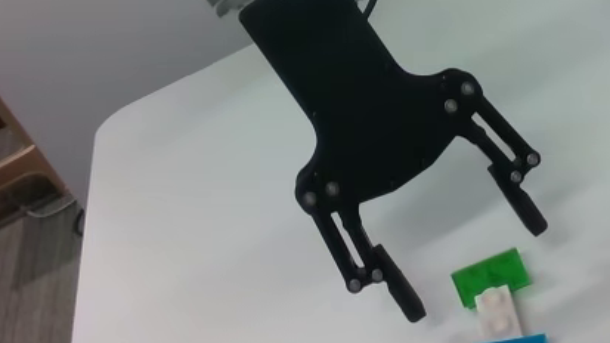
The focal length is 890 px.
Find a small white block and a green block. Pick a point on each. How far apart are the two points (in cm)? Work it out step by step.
Small white block: pixel (495, 303), depth ≈ 39.1 cm
Green block: pixel (505, 269), depth ≈ 40.0 cm
Gap across the image ≈ 1.4 cm
Depth gap = 40.0 - 39.1 = 0.9 cm
Total distance = √(gap across the image² + depth gap²) = √(1.4² + 0.9²) = 1.7 cm
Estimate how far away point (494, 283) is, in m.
0.399
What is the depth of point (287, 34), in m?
0.340
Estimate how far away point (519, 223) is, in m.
0.431
